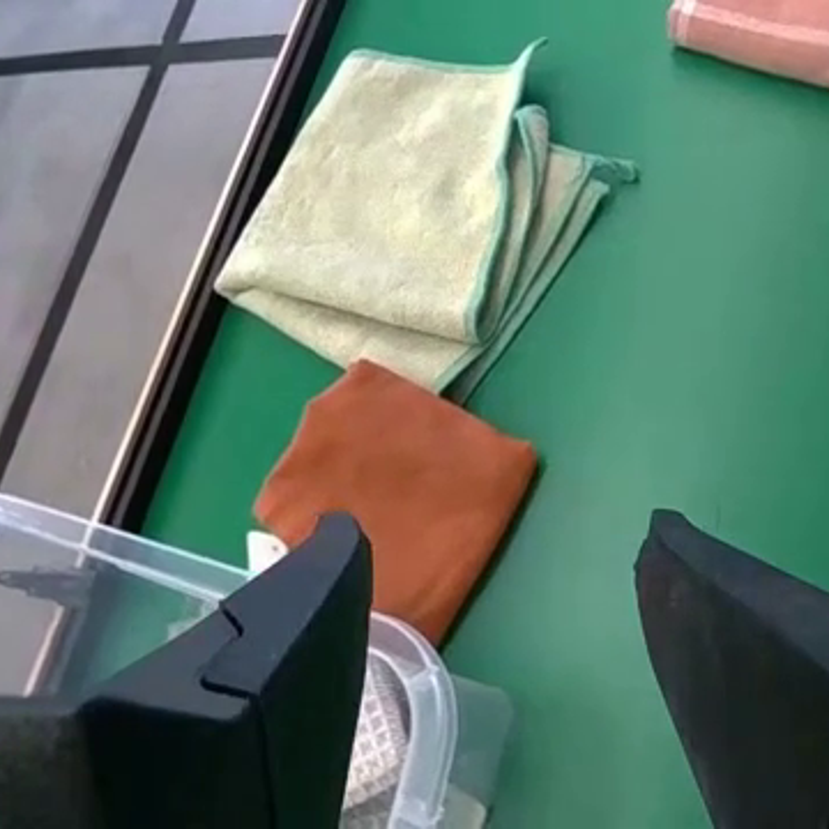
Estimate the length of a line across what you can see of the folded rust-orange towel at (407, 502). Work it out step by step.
Real size ≈ 12.2 cm
Endpoints: (293, 439), (498, 553)
Apparent size = sqrt((498 - 293)^2 + (553 - 439)^2) = 235 px
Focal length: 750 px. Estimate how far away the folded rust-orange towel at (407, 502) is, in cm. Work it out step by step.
Depth = focal length * real size / apparent size = 750 * 12.2 / 235 = 38.9 cm
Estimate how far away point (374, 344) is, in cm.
44.3
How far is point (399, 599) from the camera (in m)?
0.376
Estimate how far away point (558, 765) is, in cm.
34.6
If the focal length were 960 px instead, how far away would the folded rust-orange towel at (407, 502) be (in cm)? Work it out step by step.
Depth = focal length * real size / apparent size = 960 * 12.2 / 235 = 49.8 cm
